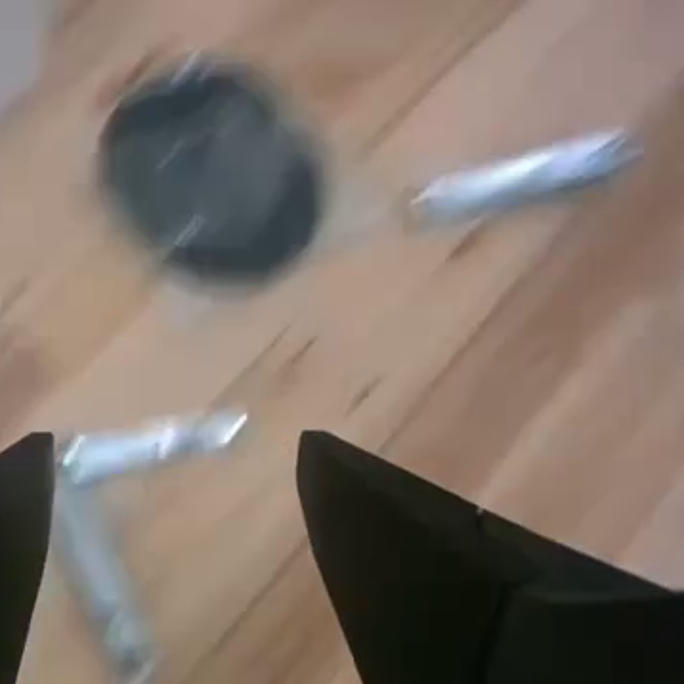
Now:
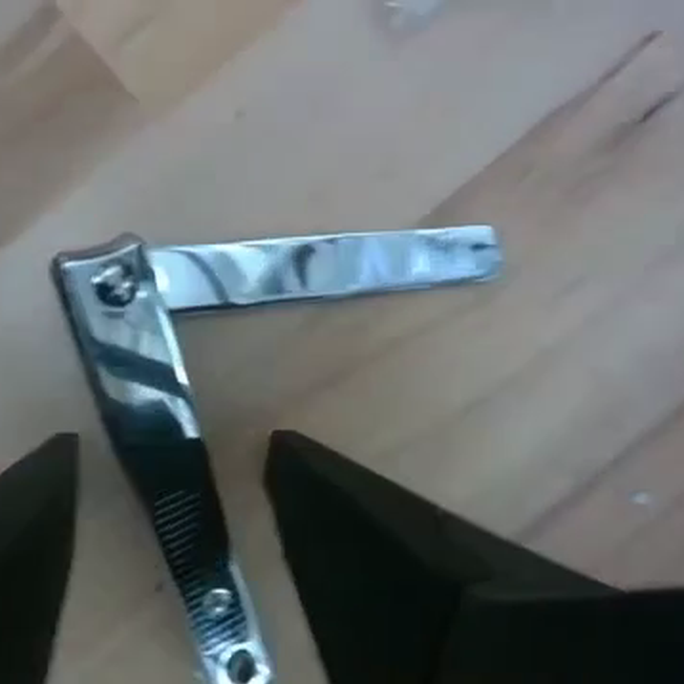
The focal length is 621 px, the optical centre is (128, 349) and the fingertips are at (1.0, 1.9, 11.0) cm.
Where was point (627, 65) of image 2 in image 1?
[288, 329]
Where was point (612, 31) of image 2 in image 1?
[280, 317]
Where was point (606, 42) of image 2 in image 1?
[275, 321]
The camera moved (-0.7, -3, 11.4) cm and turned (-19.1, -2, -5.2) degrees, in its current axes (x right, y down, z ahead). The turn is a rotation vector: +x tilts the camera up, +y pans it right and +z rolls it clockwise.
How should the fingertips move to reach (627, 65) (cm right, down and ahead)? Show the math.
Same point in image 1: (288, 329)
Lens distortion: small
With the camera's turn undone = (288, 329) rotated by (19.1, 2, 5.2) degrees = (334, 128)
Shift in x = 334 - 627 = -293 px
Pixels from centre = 334 - 128 = 206 px
Depth = (focal length × move right - pixels from centre × move ahead) / shift = (621 × (-0.7) - 206 × 11.4) / (-293) = (-434.7 - 2348.4) / (-293) = -2783.1 / (-293) = 9.5 cm
Right of the camera = (x - centre x) × depth / focal length = (627 - 128) × 9.5 / 621 = 7.6 cm
Down from the camera = (y - centre y) × depth / focal length = (65 - 349) × 9.5 / 621 = -4.3 cm
From the fingertips = (right, down, depth) - fingertips = (7.6, -4.3, 9.5) - (1.0, 1.9, 11.0) = (6.6, -6.2, -1.5) cm
Between the fingers? no
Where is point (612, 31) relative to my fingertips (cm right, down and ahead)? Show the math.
Same point in image 1: (280, 317)
Lens distortion: small
With the camera's turn undone = (280, 317) rotated by (19.1, 2, 5.2) degrees = (328, 113)
Shift in x = 328 - 612 = -284 px
Pixels from centre = 328 - 128 = 200 px
Depth = (focal length × move right - pixels from centre × move ahead) / shift = (621 × (-0.7) - 200 × 11.4) / (-284) = (-434.7 - 2280) / (-284) = -2714.7 / (-284) = 9.6 cm
Right of the camera ≈ 7.6 cm
Down from the camera ≈ -5.0 cm
From the fingertips = (right, down, depth) - fingertips = (7.6, -5.0, 9.6) - (1.0, 1.9, 11.0) = (6.6, -6.9, -1.4) cm
Between the fingers? no
